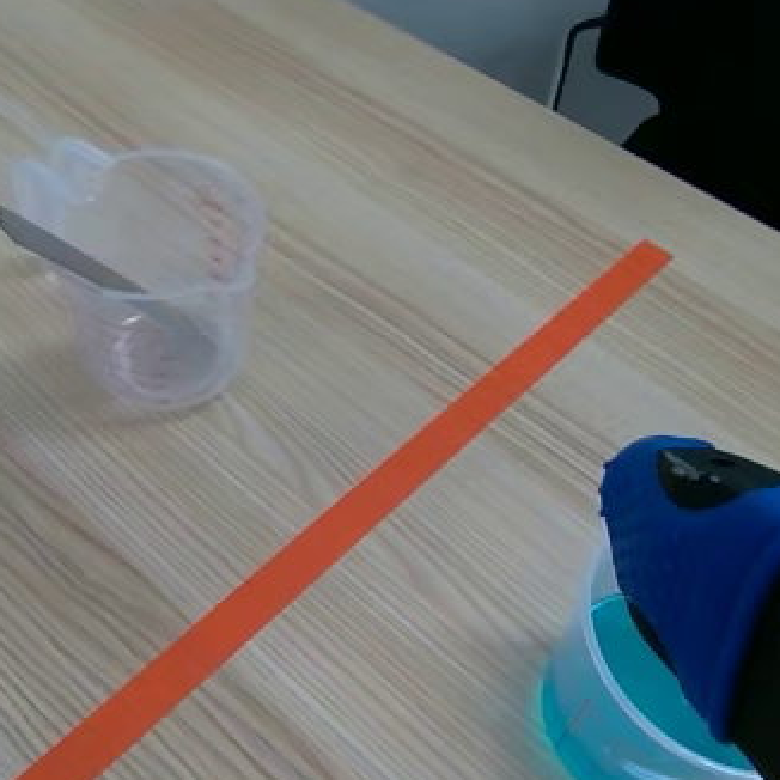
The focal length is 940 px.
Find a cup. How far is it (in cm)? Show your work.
Location: (175, 221)
Edges: (116, 398), (144, 151)
Size in pixels = sqrt((144 - 116)^2 + (398 - 151)^2) = 249 px
Real size: about 11.0 cm
Depth = focal length * real size / size in pixels = 940 * 11.0 / 249 = 41.5 cm
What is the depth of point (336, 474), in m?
0.420
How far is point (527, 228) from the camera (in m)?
0.525
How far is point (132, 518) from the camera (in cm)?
40.2
